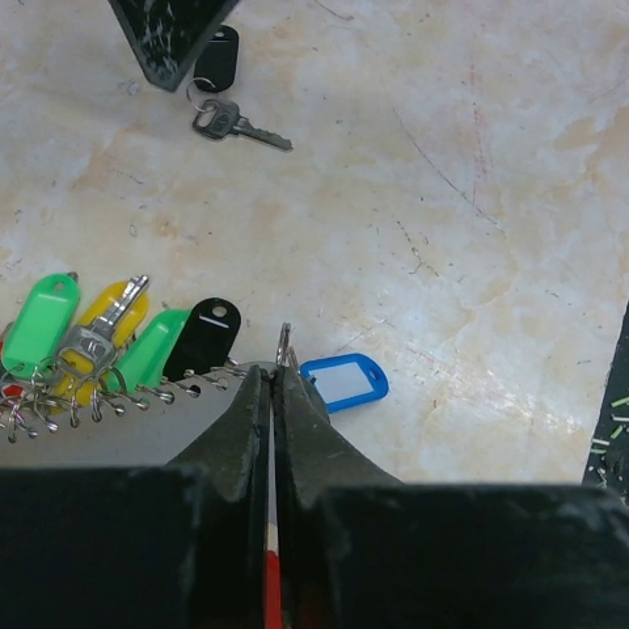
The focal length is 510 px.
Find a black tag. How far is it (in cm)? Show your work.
Position in the image: (202, 347)
Endpoints: (181, 331), (228, 355)
Span in pixels = √((228 − 181)² + (355 − 331)²) = 53 px
True span ≈ 2.3 cm
Distance from the camera = focal length × true span / span in pixels = 510 × 2.3 / 53 = 22.1 cm
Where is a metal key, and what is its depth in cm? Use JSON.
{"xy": [228, 121], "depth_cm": 26.1}
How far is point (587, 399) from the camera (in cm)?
21.3
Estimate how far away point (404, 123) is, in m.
0.26
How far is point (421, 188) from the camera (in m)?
0.25
